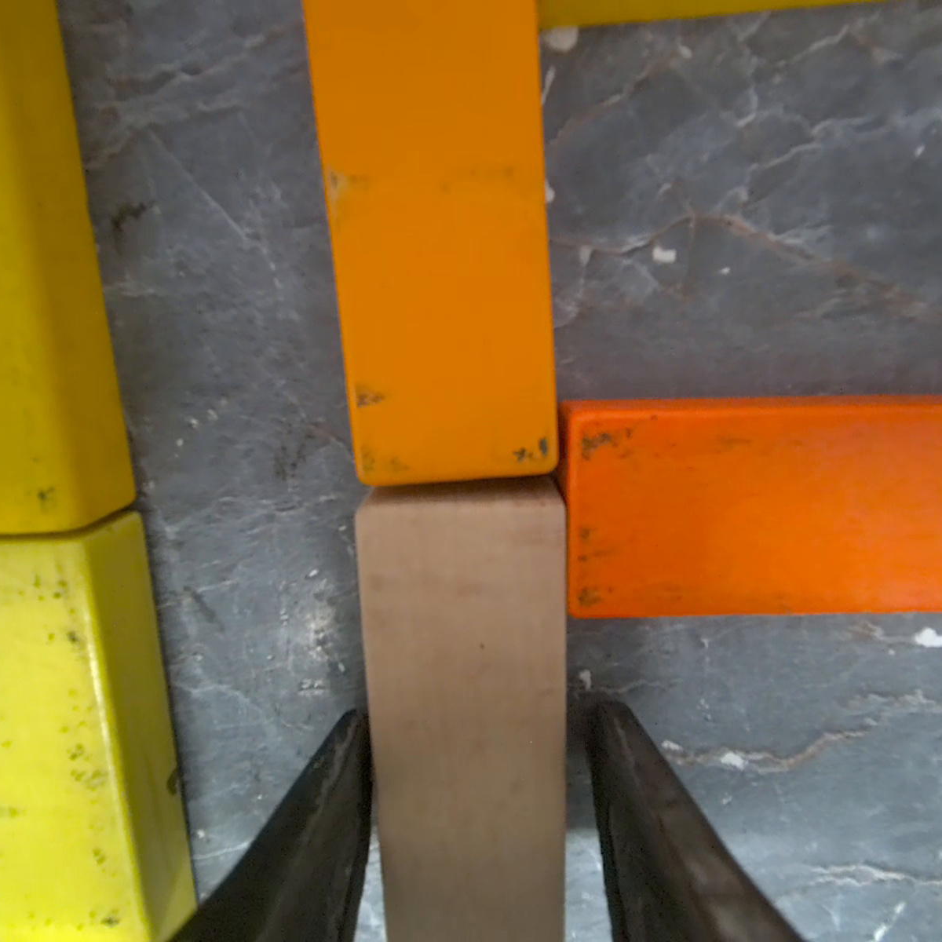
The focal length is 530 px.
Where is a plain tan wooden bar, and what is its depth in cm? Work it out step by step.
Location: (465, 652)
Edges: (370, 715), (566, 709)
Size in pixels = √((566 - 370)² + (715 - 709)²) = 196 px
Physical size ≈ 2.9 cm
Depth = focal length × physical size / size in pixels = 530 × 2.9 / 196 = 7.8 cm
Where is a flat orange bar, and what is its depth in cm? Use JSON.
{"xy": [885, 505], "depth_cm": 7.3}
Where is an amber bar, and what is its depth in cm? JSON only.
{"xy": [436, 243], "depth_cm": 6.7}
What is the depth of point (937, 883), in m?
0.10
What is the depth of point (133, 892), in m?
0.09
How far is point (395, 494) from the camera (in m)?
0.07
